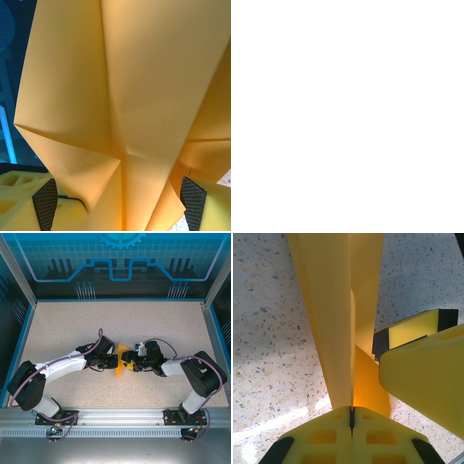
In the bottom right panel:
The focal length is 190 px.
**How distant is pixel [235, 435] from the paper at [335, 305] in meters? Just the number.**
0.128

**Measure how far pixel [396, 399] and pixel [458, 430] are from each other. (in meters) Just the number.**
0.155

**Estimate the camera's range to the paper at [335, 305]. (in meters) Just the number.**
0.105

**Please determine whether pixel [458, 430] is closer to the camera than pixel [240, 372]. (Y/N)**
Y

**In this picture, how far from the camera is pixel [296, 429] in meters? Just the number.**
0.069

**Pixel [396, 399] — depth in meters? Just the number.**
0.212

